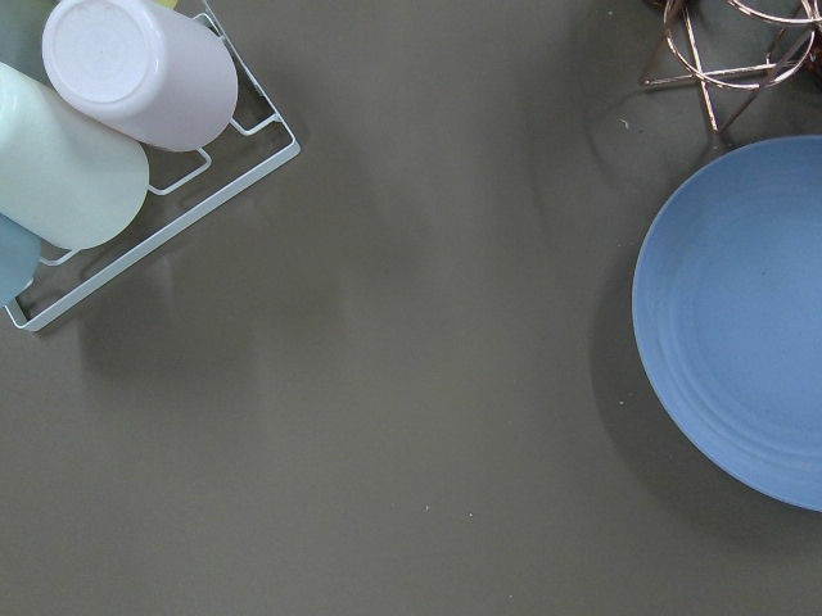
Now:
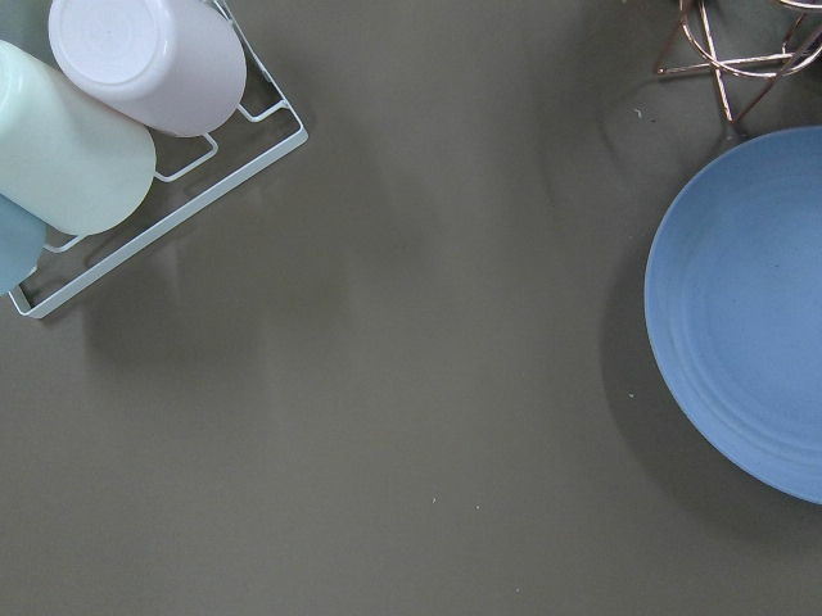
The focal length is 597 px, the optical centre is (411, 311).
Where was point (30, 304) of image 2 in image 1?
[26, 317]
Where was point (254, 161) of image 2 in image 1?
[248, 173]
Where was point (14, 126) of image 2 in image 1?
[9, 144]
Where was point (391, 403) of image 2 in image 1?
[383, 412]
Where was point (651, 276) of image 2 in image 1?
[639, 285]
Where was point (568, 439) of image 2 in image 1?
[559, 446]
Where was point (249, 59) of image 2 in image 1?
[241, 74]
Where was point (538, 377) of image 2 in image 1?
[529, 386]
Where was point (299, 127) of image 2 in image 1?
[292, 140]
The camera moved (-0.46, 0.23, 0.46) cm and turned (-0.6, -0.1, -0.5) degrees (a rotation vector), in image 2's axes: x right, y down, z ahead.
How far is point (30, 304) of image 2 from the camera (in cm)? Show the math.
Match in image 1: (26, 317)
Lens distortion: small
Without the rotation = (26, 317) rotated by (0.6, 0.1, 0.5) degrees = (27, 307)
Shift in x = 27 − 30 = -3 px, too small to triangulate
Depth by eye ≈ 41.1 cm
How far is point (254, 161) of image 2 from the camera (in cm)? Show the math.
Match in image 1: (248, 173)
Lens distortion: small
Without the rotation = (248, 173) rotated by (0.6, 0.1, 0.5) degrees = (250, 165)
Shift in x = 250 − 254 = -4 px, too small to triangulate
Depth by eye ≈ 40.7 cm
